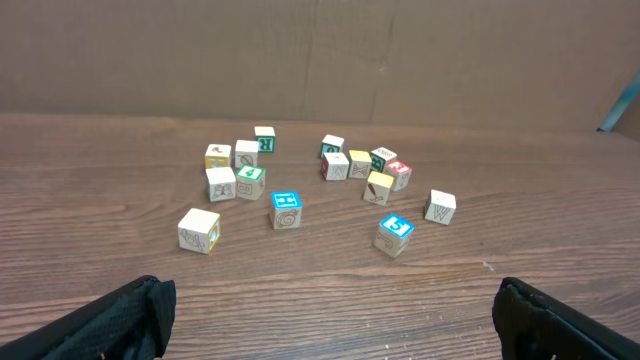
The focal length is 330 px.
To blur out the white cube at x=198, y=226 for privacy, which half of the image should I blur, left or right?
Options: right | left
left
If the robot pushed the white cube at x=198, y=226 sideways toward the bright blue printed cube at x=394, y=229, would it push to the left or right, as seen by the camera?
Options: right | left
right
